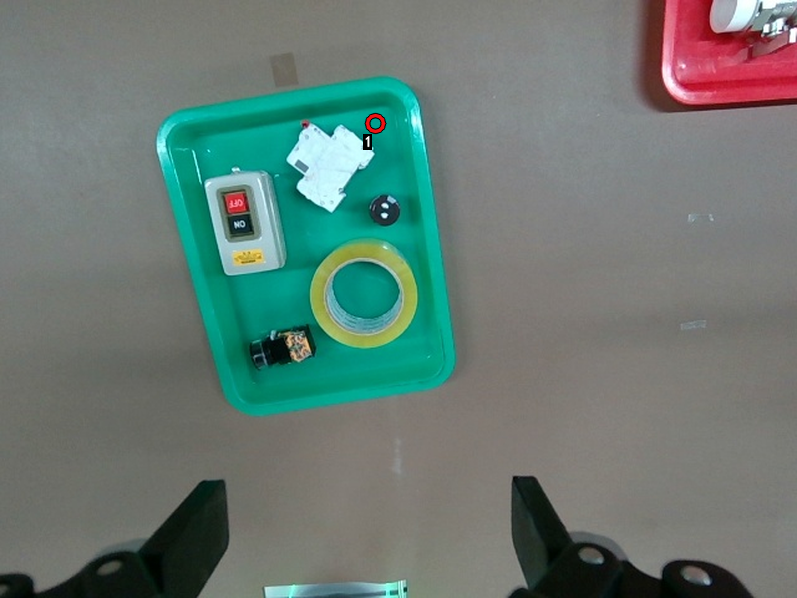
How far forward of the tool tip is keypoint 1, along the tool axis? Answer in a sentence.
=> That'd be 355 mm.
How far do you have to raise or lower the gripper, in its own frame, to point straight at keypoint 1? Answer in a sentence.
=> Keypoint 1 is 219 mm up.
